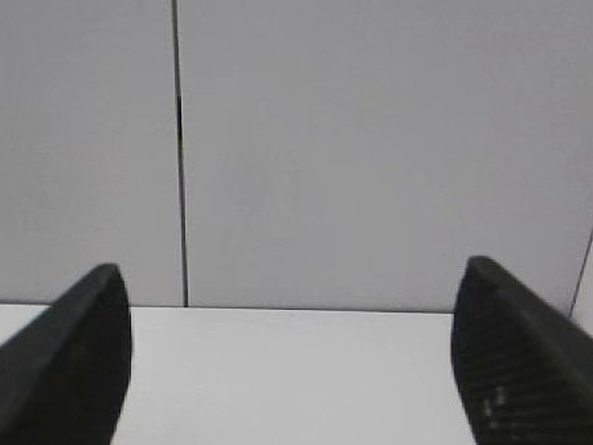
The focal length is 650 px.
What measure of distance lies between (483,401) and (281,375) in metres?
0.47

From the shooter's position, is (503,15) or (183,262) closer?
(503,15)

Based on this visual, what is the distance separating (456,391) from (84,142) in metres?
0.38

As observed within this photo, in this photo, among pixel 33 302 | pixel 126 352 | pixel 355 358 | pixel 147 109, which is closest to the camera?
pixel 126 352

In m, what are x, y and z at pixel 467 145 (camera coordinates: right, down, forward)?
(0.149, -0.067, 0.560)

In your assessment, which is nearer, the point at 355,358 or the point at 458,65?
the point at 458,65

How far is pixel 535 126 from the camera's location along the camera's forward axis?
0.55 m

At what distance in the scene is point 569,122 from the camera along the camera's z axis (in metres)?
0.55

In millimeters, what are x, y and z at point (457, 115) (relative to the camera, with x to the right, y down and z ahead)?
(137, -91, 546)

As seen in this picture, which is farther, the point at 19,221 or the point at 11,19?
the point at 19,221

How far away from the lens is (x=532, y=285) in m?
0.64

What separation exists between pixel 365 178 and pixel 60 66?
0.28 m

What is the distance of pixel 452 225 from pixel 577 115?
144 mm

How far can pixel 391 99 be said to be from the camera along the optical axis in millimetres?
540

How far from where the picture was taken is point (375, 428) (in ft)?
1.71

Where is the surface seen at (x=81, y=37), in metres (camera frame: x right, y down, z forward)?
(-0.173, -0.148, 0.517)

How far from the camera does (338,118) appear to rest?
0.55 m

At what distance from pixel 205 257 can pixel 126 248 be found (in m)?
0.07

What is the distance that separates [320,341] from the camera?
61.1 centimetres

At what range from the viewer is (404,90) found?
53.5cm

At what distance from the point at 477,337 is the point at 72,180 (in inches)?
20.91

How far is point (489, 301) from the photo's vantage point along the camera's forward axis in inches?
4.13

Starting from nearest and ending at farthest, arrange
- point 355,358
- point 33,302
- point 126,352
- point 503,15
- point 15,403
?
point 15,403 < point 126,352 < point 503,15 < point 355,358 < point 33,302
